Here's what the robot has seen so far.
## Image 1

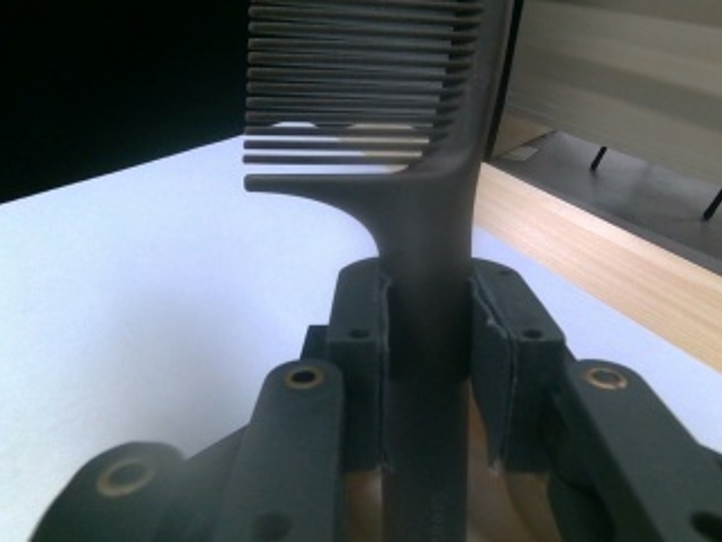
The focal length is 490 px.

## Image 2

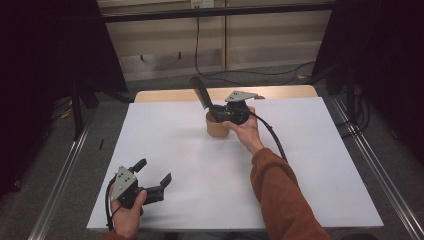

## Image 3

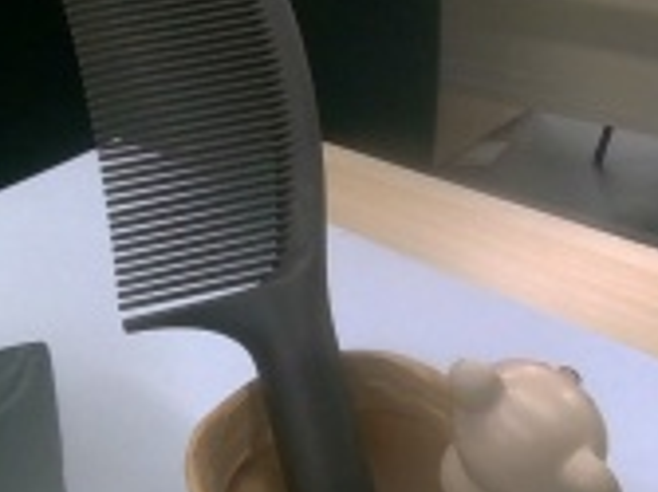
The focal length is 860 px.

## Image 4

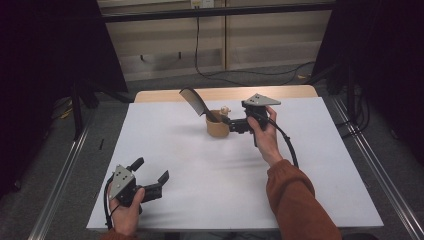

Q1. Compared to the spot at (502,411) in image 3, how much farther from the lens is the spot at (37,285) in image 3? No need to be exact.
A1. The gap is 255 mm.

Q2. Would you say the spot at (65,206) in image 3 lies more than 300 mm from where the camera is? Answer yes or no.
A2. yes

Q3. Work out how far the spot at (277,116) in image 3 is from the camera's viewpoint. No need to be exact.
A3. Looks like 196 mm.

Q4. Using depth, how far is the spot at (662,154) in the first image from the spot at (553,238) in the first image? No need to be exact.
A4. 1170 mm or so.

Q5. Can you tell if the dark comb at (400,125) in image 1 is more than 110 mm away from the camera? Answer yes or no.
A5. no

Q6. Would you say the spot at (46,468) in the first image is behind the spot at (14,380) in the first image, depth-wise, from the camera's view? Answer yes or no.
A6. no

